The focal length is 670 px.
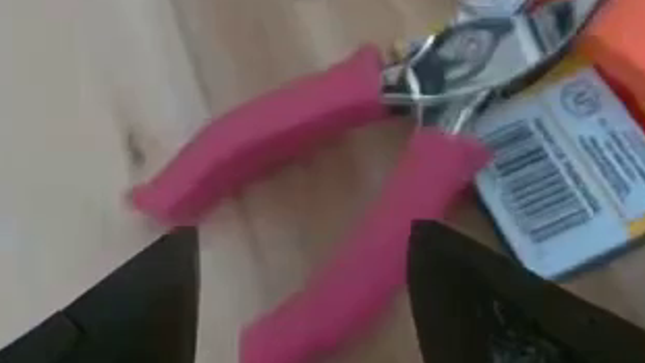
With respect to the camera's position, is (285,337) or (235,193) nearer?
(285,337)

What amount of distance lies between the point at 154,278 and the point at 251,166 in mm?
93

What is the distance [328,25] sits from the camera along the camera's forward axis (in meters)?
0.20

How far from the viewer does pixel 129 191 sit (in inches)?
7.38

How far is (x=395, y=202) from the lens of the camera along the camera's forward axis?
0.501 feet

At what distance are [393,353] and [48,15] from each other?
0.499 ft

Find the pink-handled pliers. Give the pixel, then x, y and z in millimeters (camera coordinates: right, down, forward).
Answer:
(415, 193), at (20, 3, 153)

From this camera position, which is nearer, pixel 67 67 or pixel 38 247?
pixel 38 247

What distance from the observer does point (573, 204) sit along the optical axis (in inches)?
6.38

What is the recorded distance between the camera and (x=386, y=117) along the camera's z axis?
17.0 cm

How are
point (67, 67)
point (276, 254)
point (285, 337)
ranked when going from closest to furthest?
1. point (285, 337)
2. point (276, 254)
3. point (67, 67)

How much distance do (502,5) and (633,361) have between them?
11.2 centimetres

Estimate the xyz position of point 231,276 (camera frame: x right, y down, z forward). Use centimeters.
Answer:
(-2.4, 2.5, 17.6)

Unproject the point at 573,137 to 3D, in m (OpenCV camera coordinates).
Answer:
(0.059, -0.011, 0.167)

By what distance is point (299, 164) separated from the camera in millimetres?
185

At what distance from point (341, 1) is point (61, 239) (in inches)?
4.24

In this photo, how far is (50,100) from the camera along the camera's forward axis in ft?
0.66

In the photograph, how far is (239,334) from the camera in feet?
0.56
